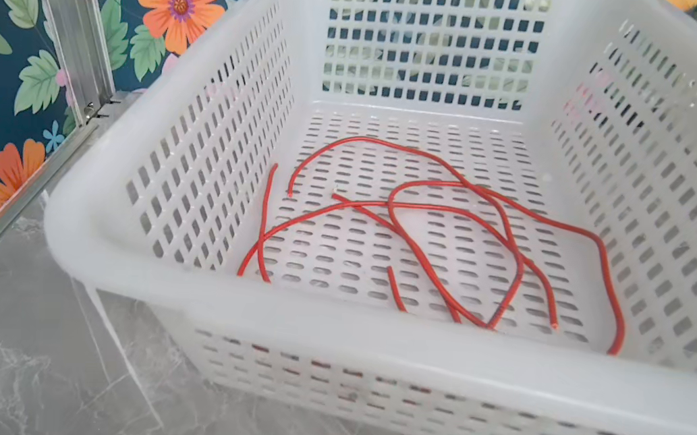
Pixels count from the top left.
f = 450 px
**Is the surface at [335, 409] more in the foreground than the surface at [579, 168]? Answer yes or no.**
Yes

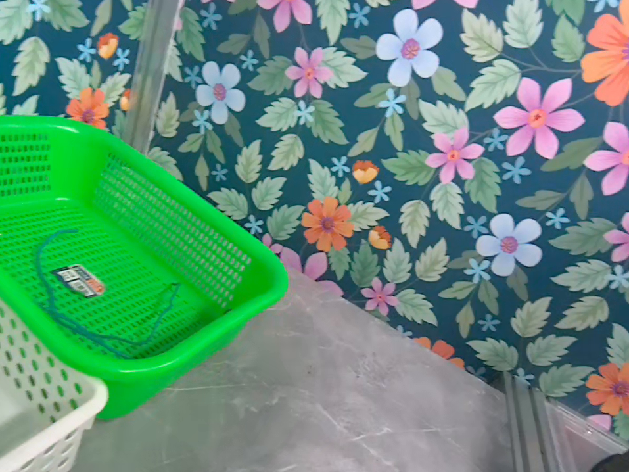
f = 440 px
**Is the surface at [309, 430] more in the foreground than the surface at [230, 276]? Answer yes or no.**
Yes

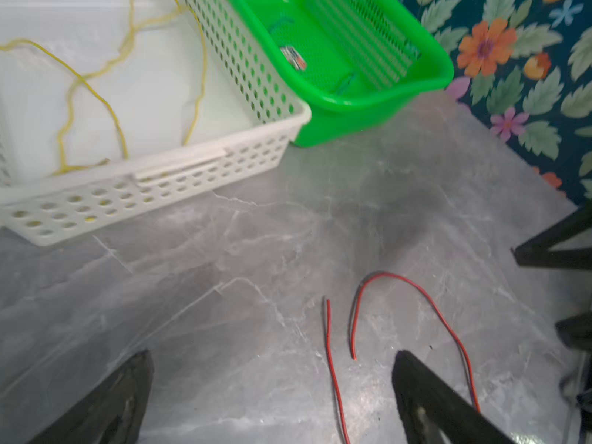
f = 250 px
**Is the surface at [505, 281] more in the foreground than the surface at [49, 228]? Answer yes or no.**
No

